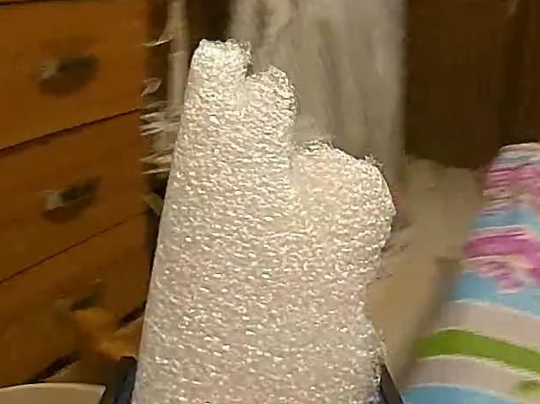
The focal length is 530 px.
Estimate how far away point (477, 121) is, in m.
2.402
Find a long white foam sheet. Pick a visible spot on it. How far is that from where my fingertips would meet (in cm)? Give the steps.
Where the fingertips would meet: pixel (250, 382), depth ≈ 13.1 cm
Long white foam sheet: pixel (253, 402), depth ≈ 8.3 cm
Ahead = object depth - fingertip depth = 8.3 - 13.1 = -4.8 cm
Right of the fingertips ≈ 0.1 cm
Down from the fingertips ≈ -0.9 cm
Total distance = √(ahead² + right² + down²) = √((-4.8)² + 0.1² + (-0.9)²) = 4.9 cm
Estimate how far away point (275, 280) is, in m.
0.089
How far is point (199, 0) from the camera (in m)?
1.356
